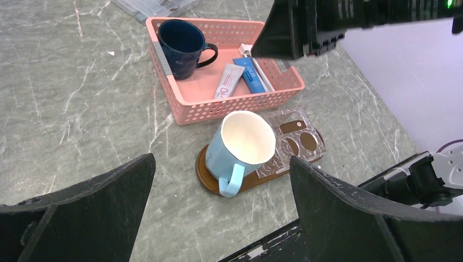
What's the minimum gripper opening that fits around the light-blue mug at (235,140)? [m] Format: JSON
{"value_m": 0.073}
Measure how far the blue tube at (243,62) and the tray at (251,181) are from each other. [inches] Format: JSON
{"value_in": 12.2}
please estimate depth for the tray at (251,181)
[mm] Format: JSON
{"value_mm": 420}
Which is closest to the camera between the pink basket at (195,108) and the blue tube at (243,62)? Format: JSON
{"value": "pink basket"}
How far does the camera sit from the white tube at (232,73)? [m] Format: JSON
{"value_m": 0.543}
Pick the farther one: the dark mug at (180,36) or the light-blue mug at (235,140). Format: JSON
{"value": "dark mug"}
